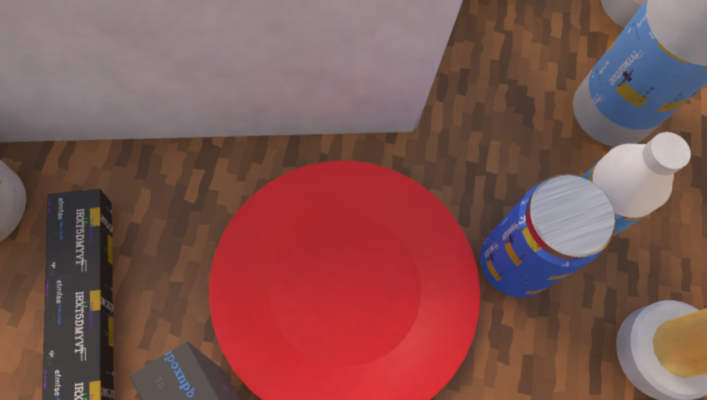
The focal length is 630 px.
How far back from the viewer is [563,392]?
567 mm

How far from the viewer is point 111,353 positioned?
0.544 metres

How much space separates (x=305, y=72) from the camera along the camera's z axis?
52.9 cm

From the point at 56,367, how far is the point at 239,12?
1.044 ft

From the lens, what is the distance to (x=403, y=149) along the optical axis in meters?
0.641

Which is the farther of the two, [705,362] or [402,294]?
[402,294]

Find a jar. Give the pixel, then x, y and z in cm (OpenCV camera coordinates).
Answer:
(548, 236), at (14.4, 2.7, 46.7)

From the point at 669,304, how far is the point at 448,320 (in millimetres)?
199

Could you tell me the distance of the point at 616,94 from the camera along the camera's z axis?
1.950 ft

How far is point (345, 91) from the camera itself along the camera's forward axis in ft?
1.846

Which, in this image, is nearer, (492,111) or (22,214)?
(22,214)

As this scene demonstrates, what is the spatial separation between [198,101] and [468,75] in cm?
29.0

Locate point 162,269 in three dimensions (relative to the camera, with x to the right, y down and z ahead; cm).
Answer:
(-17.6, 6.4, 58.0)

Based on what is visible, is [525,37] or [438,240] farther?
[525,37]

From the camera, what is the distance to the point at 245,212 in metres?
0.587

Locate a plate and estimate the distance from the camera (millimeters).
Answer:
(344, 287), 582 millimeters

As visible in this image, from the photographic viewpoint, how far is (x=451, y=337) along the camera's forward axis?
1.848 ft

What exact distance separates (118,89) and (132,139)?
9.6 centimetres

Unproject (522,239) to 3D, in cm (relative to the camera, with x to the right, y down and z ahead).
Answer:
(13.2, 3.1, 49.0)
